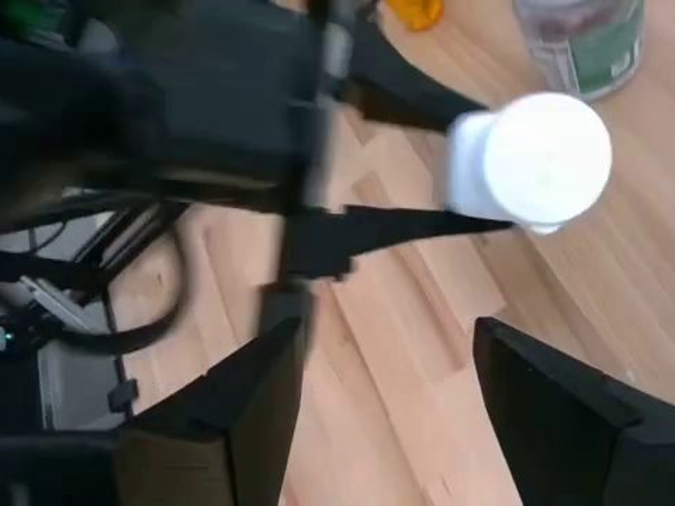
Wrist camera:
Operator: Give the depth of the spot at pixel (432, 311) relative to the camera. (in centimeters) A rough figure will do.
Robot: around 38 cm
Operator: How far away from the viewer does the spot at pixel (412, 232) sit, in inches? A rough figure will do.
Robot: around 7 in
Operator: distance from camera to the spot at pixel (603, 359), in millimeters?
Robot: around 302 mm
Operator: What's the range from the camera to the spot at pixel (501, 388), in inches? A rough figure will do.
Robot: around 4 in
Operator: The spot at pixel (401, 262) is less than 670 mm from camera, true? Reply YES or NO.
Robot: YES
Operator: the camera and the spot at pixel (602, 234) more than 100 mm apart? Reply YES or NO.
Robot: YES
